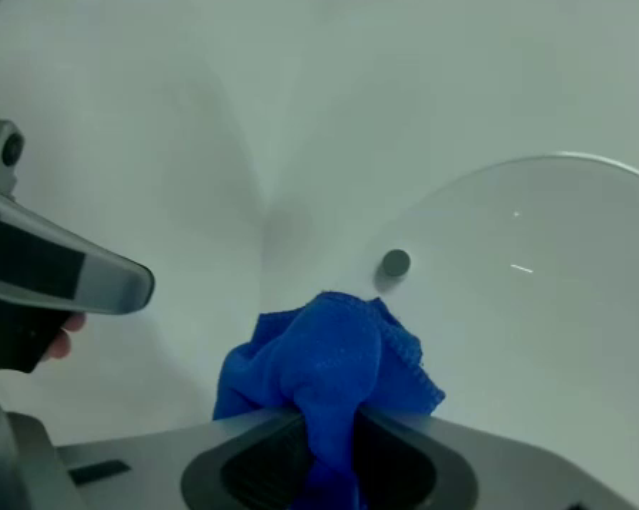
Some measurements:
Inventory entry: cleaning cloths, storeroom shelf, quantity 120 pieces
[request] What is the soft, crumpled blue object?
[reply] A cloth
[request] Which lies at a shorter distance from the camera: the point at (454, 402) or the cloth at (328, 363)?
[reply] the cloth at (328, 363)
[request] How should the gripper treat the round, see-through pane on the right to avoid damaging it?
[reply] Touch it gently, without knocking it
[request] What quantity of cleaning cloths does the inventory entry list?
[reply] 120 pieces
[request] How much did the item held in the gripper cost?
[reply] The photo doesn't show its price, so I can't tell.
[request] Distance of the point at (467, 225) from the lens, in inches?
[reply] 12.7 in
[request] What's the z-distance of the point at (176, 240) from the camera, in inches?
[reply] 16.6 in
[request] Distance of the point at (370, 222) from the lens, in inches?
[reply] 16.4 in
